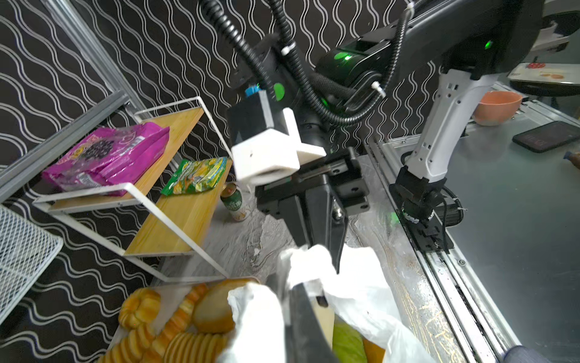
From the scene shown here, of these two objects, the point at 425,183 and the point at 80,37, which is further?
the point at 80,37

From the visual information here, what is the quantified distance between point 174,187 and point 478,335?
0.722 metres

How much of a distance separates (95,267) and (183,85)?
51.0 centimetres

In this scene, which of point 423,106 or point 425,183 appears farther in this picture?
point 423,106

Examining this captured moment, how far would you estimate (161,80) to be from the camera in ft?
2.055

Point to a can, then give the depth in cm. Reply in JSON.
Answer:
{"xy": [233, 204], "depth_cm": 61.3}

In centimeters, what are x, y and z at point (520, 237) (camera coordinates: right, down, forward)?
(50.9, 13.6, 43.9)

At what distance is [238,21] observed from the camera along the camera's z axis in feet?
1.696

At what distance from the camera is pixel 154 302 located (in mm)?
524

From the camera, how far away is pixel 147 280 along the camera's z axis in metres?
0.616

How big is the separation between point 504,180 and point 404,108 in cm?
31.3

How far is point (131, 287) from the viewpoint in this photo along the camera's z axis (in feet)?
1.863

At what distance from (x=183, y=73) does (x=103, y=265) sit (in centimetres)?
52.8

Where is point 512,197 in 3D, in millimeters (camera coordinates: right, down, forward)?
(561, 64, 499)

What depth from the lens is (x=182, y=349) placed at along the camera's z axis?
0.422 meters

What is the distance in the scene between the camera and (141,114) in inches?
26.14

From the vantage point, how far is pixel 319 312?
0.157 meters

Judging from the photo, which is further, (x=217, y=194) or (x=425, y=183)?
(x=217, y=194)
